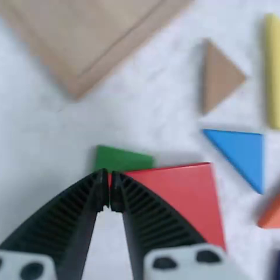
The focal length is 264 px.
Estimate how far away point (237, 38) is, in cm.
18.2
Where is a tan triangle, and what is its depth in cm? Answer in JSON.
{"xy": [219, 76], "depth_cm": 17.6}
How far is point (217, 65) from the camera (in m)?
0.177
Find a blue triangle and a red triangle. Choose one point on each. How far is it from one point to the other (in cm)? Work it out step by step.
Blue triangle: at (242, 154), depth ≈ 16.8 cm
Red triangle: at (178, 199), depth ≈ 16.6 cm
Difference in the image plane ≈ 4.9 cm
Depth difference = 16.8 − 16.6 = 0.2 cm
Distance = √(difference in the image plane² + depth difference²) = √(4.9² + 0.2²) = 4.9 cm
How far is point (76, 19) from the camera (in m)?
0.194
